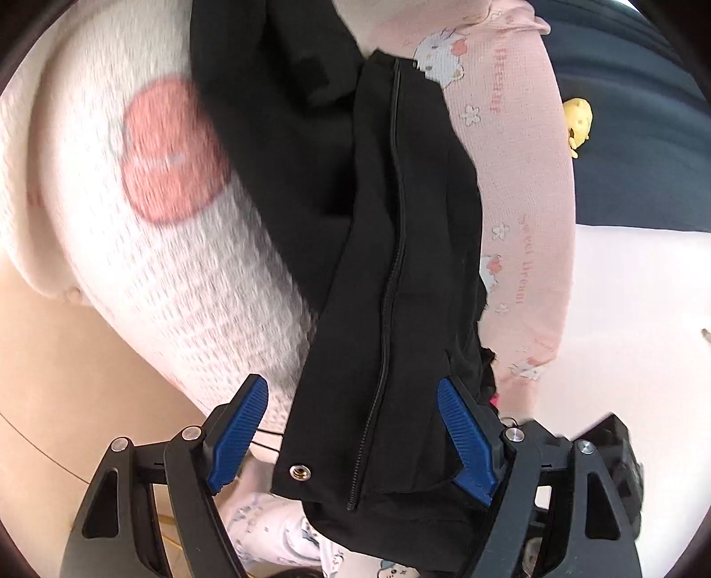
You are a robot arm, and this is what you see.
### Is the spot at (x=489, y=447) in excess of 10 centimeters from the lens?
No

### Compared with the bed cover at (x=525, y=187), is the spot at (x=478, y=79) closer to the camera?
Yes

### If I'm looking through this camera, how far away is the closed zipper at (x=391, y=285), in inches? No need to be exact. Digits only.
5

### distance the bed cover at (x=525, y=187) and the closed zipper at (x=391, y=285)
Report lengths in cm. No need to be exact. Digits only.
61

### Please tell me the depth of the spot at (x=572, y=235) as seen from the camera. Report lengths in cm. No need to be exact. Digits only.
55

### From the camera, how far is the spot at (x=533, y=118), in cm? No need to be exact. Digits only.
41

